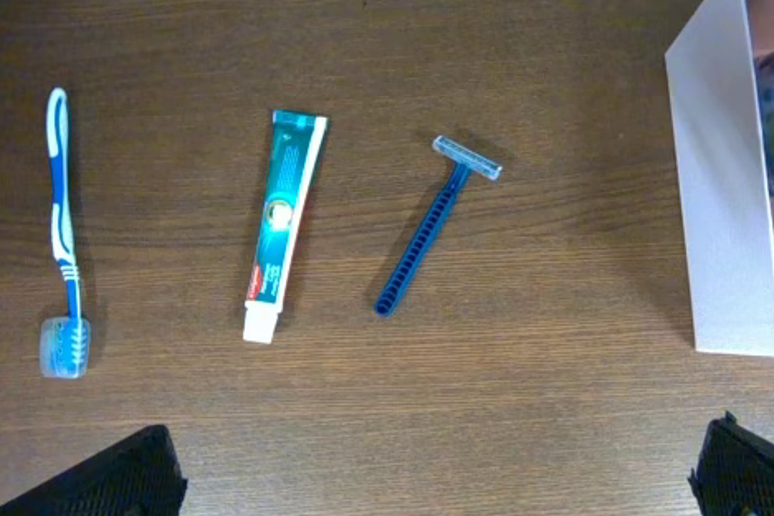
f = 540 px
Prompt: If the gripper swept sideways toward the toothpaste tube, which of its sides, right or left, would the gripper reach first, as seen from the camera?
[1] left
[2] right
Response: [2]

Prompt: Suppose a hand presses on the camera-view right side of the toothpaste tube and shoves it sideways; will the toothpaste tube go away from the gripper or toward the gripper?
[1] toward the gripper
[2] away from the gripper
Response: [2]

